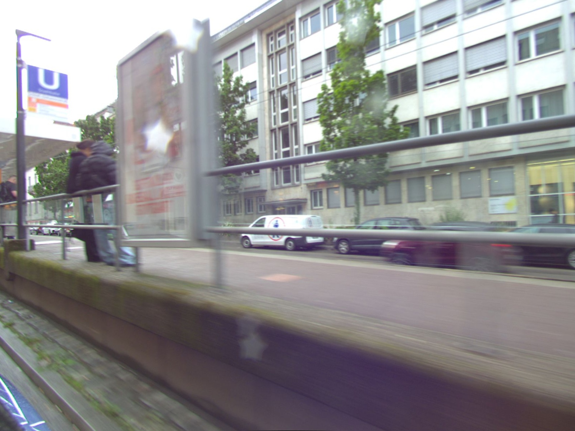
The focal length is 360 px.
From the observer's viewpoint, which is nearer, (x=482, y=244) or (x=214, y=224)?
(x=214, y=224)

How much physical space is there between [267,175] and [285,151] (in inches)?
10.2

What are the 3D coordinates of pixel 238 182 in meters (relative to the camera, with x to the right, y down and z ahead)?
(-0.33, -0.22, 2.45)

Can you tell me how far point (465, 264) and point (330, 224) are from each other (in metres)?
9.48

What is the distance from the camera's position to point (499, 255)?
9562 mm

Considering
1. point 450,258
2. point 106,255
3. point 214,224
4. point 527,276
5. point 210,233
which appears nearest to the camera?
point 214,224

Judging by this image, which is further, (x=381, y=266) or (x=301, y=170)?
(x=381, y=266)

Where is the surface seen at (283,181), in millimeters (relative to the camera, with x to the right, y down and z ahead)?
(-26, -200, 2196)

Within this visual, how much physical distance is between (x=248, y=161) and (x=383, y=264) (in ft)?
30.2

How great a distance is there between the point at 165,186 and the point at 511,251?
9.39 meters

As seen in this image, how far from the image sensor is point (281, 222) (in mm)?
2179

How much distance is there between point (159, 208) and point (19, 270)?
4.08 m

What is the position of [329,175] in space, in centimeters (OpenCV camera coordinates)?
(24, -22, 200)

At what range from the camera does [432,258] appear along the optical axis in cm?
1049

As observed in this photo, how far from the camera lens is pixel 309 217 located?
2.11 meters

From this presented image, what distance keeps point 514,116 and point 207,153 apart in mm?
2094

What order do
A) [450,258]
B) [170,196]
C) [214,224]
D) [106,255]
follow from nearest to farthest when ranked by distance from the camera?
[214,224]
[170,196]
[106,255]
[450,258]

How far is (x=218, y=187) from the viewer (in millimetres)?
2843

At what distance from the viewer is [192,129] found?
2.83 metres

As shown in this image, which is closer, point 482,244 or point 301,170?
point 301,170

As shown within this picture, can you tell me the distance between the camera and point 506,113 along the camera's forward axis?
1.38m

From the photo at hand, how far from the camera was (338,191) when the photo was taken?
1.87 metres

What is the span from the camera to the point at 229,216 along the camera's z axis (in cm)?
261
